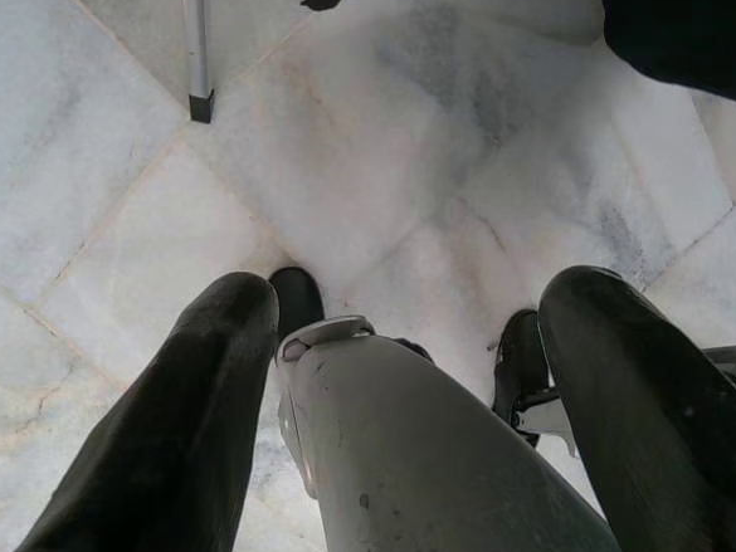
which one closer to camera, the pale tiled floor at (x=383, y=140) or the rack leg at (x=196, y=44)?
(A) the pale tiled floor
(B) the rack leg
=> B
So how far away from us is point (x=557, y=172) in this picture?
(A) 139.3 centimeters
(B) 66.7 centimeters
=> B
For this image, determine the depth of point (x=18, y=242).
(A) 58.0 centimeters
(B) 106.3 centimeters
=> A
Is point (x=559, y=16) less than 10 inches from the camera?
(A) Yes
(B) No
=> B
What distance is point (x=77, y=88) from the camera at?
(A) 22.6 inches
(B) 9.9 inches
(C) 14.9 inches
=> A
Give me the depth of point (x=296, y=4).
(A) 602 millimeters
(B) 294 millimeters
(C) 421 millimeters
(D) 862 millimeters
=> A
